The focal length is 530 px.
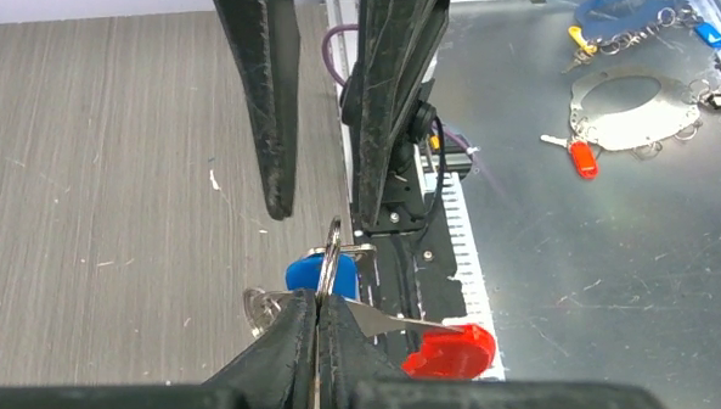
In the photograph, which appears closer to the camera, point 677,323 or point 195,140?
point 677,323

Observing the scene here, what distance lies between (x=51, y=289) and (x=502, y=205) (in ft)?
1.614

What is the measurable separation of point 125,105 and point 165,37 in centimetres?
12.3

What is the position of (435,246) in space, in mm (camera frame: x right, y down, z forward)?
(79, 45, 566)

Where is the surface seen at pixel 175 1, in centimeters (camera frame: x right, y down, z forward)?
(-26.2, -28.6, 74.0)

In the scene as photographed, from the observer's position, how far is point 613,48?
0.724 metres

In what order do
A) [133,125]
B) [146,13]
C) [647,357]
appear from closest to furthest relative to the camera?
[647,357] < [133,125] < [146,13]

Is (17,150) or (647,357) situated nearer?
(647,357)

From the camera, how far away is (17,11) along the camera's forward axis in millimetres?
709

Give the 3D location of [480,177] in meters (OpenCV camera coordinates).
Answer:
(0.136, -0.030, 0.615)

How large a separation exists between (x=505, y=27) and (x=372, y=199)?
2.198ft

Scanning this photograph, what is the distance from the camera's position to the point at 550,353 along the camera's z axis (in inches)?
20.25

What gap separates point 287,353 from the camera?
3.67 inches

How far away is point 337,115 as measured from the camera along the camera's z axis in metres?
0.650

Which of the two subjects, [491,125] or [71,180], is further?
[491,125]

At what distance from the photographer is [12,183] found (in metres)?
0.577

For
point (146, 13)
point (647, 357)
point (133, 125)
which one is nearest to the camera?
point (647, 357)

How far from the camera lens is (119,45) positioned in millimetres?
692

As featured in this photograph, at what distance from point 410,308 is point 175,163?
315mm

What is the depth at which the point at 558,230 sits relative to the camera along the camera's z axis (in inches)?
23.00

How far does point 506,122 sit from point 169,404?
0.663 metres

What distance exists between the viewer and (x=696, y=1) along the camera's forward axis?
0.781 meters

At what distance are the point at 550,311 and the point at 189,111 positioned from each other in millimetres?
471
